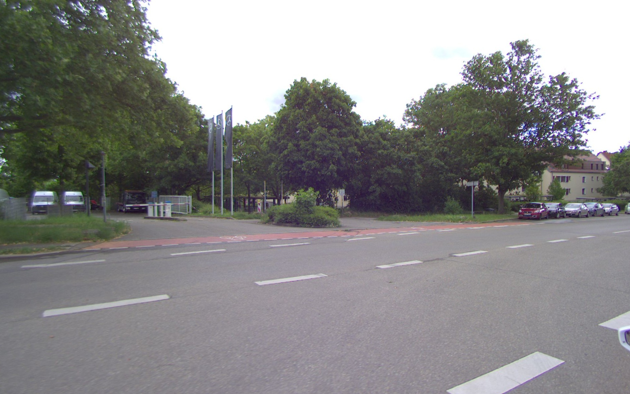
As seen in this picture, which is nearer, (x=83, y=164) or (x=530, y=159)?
(x=83, y=164)

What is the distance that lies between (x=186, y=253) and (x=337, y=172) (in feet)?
78.8

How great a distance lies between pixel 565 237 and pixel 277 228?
39.1 feet

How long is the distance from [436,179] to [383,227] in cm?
2032

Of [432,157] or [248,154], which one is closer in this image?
[432,157]

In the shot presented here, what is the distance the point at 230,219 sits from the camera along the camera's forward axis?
21616mm

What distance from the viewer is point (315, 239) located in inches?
475

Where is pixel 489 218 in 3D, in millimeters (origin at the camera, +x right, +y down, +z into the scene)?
(13390, 1562, 25209)

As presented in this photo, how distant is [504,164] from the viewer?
30.8 m

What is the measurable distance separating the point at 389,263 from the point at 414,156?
2346 centimetres

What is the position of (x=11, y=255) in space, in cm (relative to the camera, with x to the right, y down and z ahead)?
(-755, 140, 818)

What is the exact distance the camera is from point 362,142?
30923 mm

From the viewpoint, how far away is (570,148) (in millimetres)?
28443

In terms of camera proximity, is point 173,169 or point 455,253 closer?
point 455,253

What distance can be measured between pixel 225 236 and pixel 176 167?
84.4ft

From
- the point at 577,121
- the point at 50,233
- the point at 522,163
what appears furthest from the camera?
the point at 522,163

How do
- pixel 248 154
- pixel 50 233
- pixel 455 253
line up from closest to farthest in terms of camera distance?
pixel 455 253
pixel 50 233
pixel 248 154

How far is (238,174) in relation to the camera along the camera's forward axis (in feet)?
135

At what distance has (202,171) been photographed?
3775cm

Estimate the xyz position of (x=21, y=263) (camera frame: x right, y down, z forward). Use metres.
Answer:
(-6.56, 1.43, 7.35)

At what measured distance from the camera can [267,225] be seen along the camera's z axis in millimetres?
16868

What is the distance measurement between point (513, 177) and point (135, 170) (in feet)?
154

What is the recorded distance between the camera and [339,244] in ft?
35.3
